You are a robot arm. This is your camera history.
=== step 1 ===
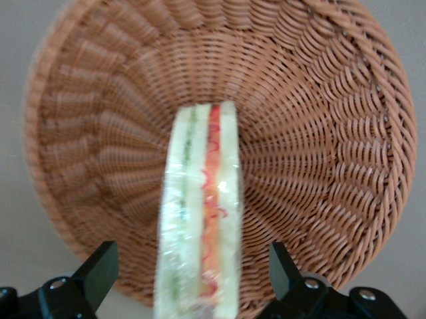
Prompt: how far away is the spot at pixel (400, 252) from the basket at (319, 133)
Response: About 5.9 inches.

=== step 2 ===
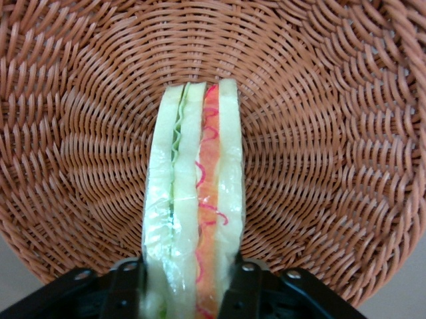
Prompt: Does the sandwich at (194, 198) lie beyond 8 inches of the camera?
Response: No.

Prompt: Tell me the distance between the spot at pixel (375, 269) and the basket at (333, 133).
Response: 3.6 inches

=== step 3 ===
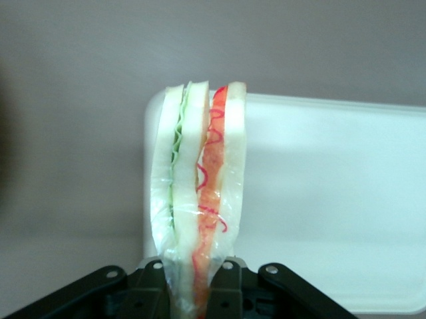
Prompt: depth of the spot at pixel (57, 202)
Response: Close to 11.3 inches.

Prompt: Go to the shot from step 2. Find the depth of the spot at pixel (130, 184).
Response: Estimated at 8.2 inches.

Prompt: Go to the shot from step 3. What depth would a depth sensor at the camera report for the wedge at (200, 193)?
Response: The wedge at (200, 193) sits about 5.0 inches away.

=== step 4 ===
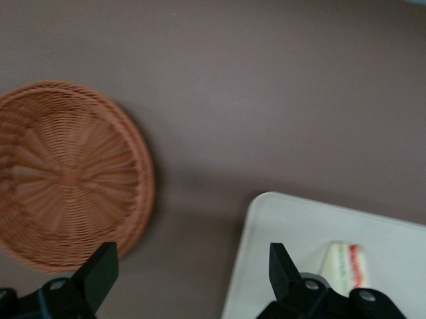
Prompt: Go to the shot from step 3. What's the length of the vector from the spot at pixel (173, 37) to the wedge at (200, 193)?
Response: About 7.8 inches, straight-line.

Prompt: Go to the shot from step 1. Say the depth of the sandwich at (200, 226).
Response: 6.2 inches from the camera.

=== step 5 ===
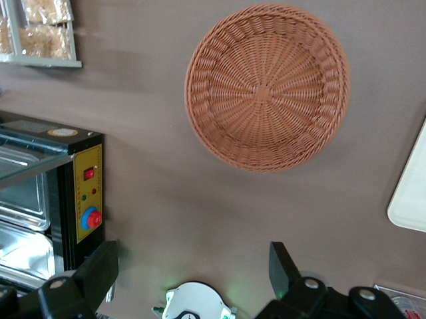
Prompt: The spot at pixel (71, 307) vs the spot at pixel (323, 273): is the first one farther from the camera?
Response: No.

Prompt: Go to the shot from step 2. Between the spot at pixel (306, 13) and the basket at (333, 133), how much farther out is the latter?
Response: Looks like 1.1 inches.

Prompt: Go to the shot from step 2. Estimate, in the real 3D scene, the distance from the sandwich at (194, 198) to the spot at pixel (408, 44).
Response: Around 5.1 inches.

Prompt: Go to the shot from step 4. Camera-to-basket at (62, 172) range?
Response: Roughly 16.6 inches from the viewpoint.

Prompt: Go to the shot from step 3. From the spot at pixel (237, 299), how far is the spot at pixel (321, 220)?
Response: They're about 10.2 inches apart.

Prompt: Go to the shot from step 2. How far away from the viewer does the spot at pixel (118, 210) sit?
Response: Estimated at 8.4 inches.

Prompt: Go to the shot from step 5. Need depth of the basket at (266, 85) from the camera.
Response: Roughly 19.6 inches.

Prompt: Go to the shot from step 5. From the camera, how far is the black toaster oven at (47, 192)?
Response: Its depth is about 22.1 inches.

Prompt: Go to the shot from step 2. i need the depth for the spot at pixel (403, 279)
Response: The camera is 8.6 inches from the spot at pixel (403, 279).

